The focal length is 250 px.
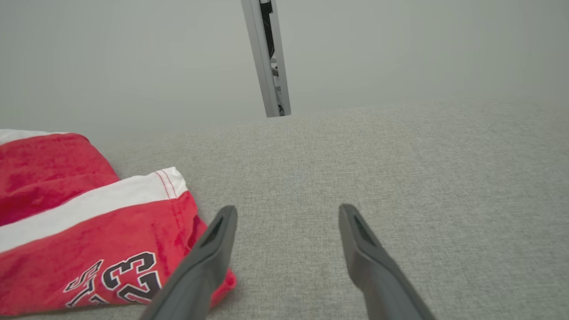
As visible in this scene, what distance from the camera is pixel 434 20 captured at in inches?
21.70

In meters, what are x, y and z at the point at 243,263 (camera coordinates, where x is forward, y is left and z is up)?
(0.161, 0.028, -0.069)

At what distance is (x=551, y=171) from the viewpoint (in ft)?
0.660

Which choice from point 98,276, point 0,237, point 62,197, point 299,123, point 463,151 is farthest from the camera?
point 299,123

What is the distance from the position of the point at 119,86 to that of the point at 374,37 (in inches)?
24.45

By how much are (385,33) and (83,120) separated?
2.636ft

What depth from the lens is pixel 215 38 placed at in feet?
1.946

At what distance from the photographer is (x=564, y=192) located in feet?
0.590

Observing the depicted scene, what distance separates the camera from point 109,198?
0.202 metres

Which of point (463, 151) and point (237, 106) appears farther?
point (237, 106)

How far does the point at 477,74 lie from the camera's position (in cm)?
59.7

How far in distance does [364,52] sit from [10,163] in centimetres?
62.3

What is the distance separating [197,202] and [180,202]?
0.019 metres

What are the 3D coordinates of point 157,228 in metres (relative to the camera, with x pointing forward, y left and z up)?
(0.177, 0.092, -0.049)

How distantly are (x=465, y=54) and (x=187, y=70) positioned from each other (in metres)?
0.640

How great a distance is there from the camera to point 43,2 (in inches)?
21.76

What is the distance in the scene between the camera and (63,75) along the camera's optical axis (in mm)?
638

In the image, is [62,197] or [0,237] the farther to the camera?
[62,197]

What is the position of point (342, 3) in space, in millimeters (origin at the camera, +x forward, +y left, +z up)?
(552, -119, 320)

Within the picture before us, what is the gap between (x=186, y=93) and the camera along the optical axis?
0.657 meters

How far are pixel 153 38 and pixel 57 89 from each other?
314mm

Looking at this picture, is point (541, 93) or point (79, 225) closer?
point (79, 225)

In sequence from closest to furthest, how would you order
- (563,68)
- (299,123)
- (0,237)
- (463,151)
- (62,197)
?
(0,237) < (62,197) < (463,151) < (299,123) < (563,68)
